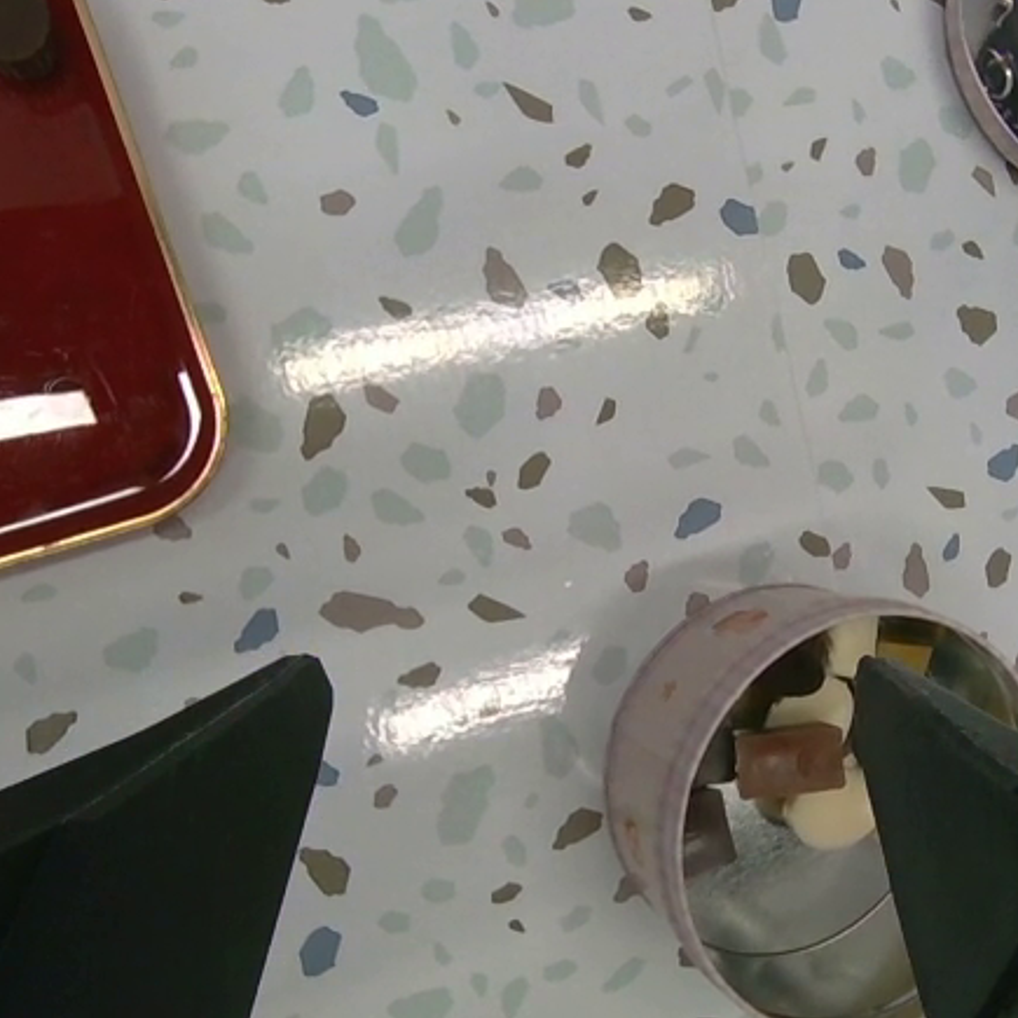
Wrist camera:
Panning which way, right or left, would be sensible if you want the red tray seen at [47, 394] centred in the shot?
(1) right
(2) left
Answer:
(2) left
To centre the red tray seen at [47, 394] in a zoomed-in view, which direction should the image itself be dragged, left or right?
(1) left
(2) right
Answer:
(2) right
